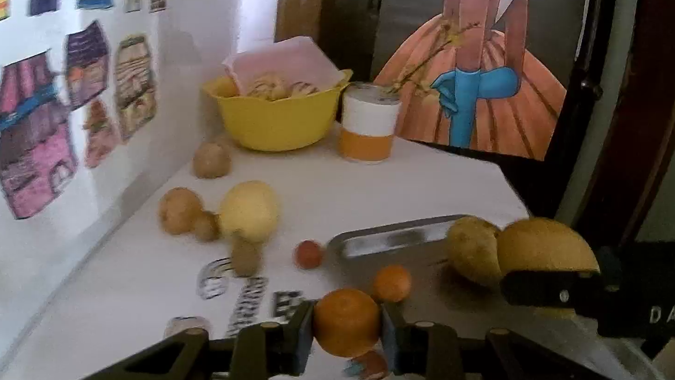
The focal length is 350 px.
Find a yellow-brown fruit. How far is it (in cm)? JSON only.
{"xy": [473, 249], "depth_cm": 27.6}
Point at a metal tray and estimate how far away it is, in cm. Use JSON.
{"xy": [389, 235], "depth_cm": 32.9}
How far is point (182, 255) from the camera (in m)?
0.282
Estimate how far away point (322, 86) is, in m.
0.466
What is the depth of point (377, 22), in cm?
70.0
